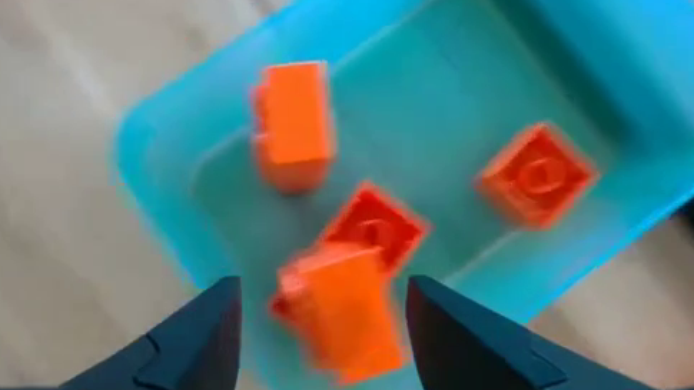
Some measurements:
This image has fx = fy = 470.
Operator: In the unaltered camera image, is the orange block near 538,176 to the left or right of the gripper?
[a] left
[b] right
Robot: b
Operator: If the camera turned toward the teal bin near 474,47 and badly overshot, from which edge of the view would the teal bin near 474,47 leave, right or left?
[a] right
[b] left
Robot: b
